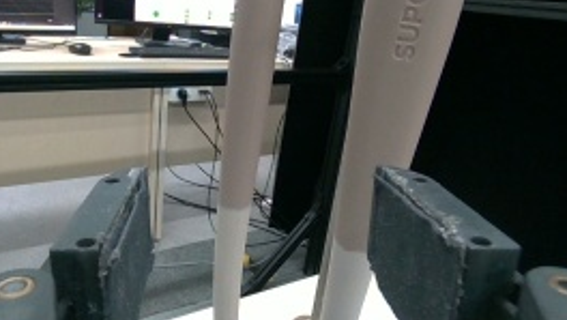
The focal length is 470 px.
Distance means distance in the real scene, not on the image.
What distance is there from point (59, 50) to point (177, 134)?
0.522 m

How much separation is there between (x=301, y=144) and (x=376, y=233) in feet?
4.989

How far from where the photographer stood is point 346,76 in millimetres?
1504

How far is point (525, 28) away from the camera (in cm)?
121.6

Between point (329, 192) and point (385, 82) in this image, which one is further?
point (329, 192)

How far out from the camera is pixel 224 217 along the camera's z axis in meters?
0.188

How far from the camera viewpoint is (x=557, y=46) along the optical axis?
46.04 inches

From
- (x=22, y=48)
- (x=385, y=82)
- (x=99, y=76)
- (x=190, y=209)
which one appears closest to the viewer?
(x=385, y=82)

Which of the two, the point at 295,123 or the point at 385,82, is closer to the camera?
the point at 385,82

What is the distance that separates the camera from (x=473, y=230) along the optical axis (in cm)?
8.1

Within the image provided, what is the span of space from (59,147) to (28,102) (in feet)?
0.607

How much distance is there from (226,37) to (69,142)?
883 millimetres

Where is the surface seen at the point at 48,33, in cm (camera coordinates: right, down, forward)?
(-91.8, -49.8, 172.5)

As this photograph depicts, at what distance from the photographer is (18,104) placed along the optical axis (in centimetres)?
139.1

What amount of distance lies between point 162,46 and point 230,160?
5.932 feet

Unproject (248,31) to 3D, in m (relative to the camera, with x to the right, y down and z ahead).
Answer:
(-0.012, -0.043, 0.158)

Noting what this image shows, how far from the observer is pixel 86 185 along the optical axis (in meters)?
2.314

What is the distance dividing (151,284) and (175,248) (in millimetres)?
268

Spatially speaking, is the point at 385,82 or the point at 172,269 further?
the point at 172,269

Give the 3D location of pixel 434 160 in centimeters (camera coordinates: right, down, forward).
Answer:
(43.6, 0.1, 143.0)

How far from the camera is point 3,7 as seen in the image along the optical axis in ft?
5.224

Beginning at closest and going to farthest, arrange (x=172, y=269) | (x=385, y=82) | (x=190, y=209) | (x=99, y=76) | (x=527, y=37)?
(x=385, y=82)
(x=99, y=76)
(x=527, y=37)
(x=172, y=269)
(x=190, y=209)

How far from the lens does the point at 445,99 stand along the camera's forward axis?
1.385 m
